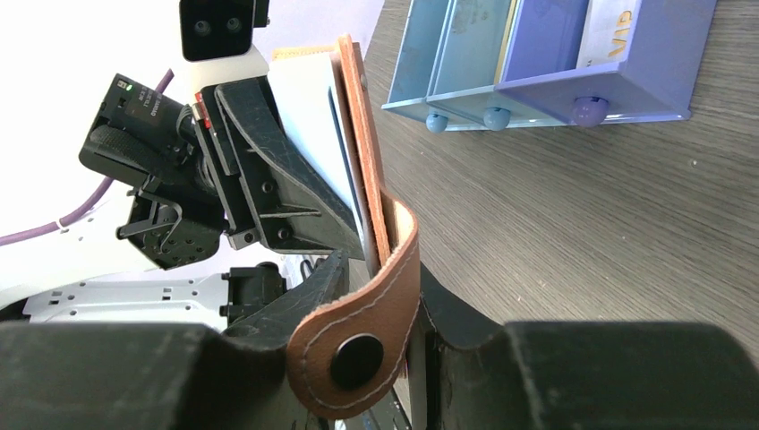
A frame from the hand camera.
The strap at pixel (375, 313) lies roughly seven centimetres from the fingertips.
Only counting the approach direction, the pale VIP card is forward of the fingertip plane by sixteen centimetres.
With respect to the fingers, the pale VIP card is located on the right.
